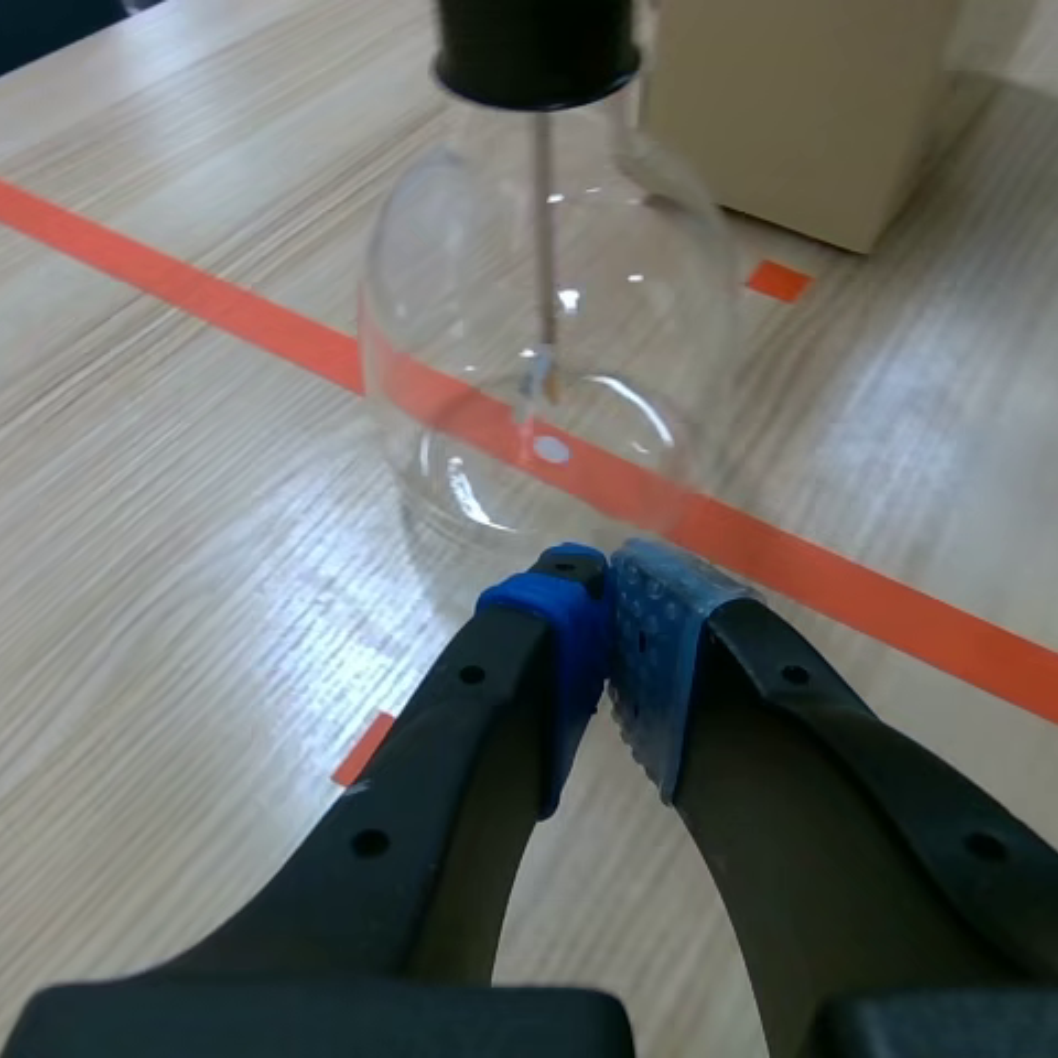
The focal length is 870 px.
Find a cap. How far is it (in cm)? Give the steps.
Location: (512, 54)
Edges: (439, 55), (638, 55)
Apparent size = 638 - 439 = 199 px
Actual size ≈ 3.6 cm
Distance from the camera = focal length · actual size / apparent size = 870 · 3.6 / 199 = 15.7 cm
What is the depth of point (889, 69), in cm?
26.5
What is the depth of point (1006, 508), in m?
0.24
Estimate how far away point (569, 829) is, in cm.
19.0
